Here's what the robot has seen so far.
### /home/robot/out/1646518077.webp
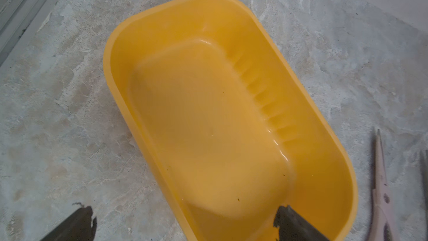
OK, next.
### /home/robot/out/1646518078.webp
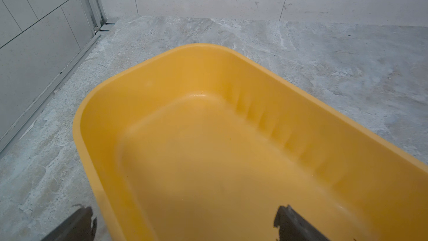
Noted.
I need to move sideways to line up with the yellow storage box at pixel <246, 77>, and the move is 61 mm right.
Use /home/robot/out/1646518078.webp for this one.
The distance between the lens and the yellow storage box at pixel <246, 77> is 198 mm.
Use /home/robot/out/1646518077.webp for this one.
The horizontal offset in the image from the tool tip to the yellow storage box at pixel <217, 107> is 37 mm right.
